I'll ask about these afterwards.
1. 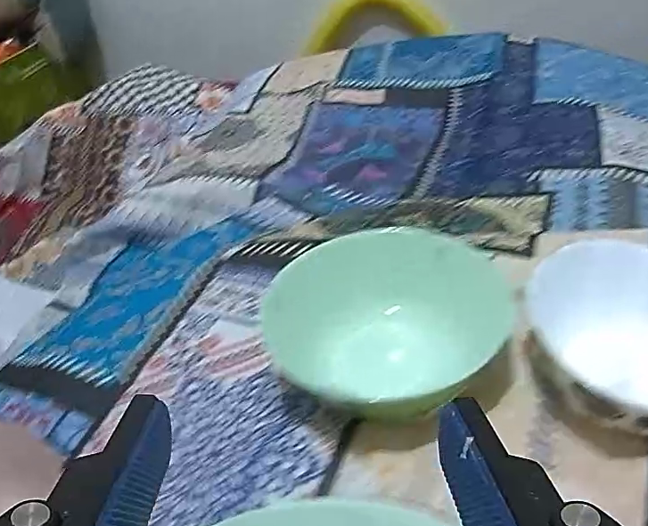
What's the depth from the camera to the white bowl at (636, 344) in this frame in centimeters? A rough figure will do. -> 31
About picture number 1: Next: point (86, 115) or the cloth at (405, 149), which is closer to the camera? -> cloth at (405, 149)
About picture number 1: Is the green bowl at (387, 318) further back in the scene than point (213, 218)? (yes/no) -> No.
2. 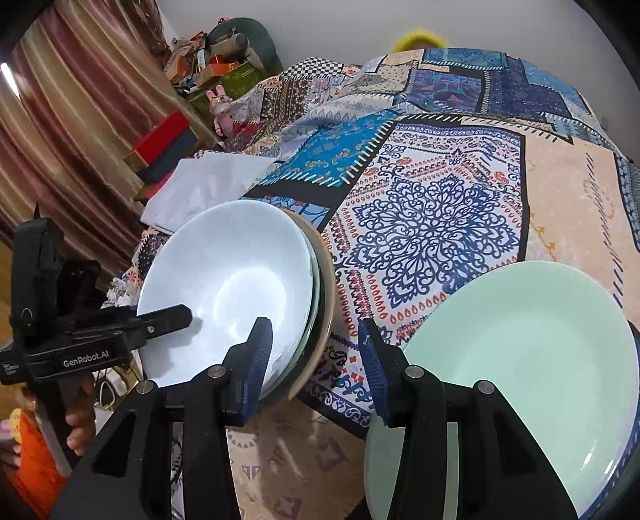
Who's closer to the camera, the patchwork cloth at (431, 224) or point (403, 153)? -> patchwork cloth at (431, 224)
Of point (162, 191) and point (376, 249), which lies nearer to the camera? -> point (376, 249)
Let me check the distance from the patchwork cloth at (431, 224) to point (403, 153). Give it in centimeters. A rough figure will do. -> 11
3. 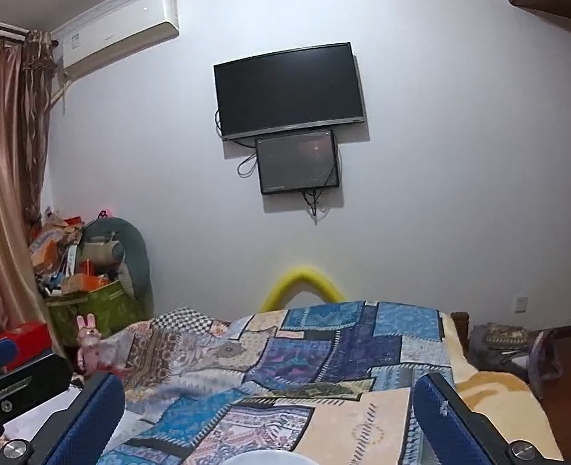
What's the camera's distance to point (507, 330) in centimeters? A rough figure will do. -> 142
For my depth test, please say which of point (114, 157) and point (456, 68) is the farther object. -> point (114, 157)
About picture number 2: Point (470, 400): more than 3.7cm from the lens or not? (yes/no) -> Yes.
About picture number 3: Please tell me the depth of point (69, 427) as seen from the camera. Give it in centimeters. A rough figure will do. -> 7
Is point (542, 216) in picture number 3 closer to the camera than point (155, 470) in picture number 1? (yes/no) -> No.
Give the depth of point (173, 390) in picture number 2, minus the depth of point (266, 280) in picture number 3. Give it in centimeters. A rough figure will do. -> -181
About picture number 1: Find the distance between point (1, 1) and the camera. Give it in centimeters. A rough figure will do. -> 137
